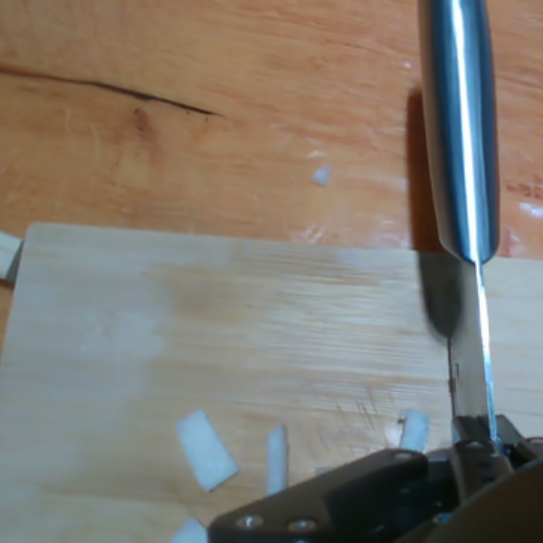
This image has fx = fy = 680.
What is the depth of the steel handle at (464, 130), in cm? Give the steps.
Actual span ≈ 2.0 cm
Endpoints: (427, 133), (494, 129)
Span in pixels = √((494 − 427)² + (133 − 129)²) = 67 px
Depth = focal length × actual span ÷ span in pixels = 680 × 2.0 ÷ 67 = 20.3 cm
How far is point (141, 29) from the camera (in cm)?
34.0
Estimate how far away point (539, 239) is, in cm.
30.4
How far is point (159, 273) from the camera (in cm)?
29.2
